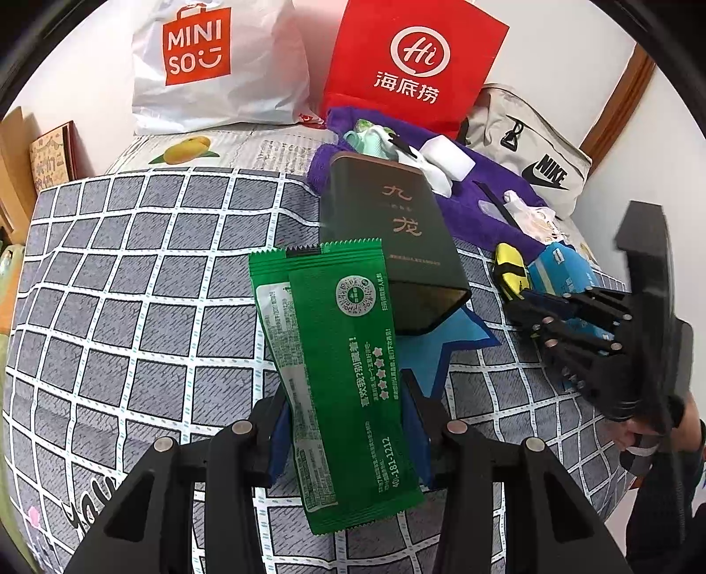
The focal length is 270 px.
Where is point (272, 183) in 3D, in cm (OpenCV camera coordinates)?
(-6.5, -10.5, 20.9)

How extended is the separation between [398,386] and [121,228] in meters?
0.24

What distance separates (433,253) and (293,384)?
103 millimetres

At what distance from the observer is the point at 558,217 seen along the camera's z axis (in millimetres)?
446

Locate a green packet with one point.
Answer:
(336, 362)

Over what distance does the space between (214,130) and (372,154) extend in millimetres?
215

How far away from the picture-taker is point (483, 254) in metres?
0.26

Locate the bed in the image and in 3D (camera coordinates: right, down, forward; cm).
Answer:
[133,309], at (-14.6, 0.2, 14.1)

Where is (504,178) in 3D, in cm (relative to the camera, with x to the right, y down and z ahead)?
(26.6, -21.9, 37.1)

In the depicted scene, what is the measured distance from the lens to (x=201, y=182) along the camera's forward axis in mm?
189

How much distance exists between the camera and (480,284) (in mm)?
235

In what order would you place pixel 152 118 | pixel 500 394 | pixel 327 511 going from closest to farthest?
pixel 327 511 < pixel 500 394 < pixel 152 118

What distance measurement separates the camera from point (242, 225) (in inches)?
7.41

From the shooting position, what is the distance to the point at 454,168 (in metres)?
0.25

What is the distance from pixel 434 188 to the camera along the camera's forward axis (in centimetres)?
26.8

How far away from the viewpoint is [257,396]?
13.7 centimetres

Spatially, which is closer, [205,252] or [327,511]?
[327,511]

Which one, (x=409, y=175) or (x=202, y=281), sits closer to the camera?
(x=202, y=281)

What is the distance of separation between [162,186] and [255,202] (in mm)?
91
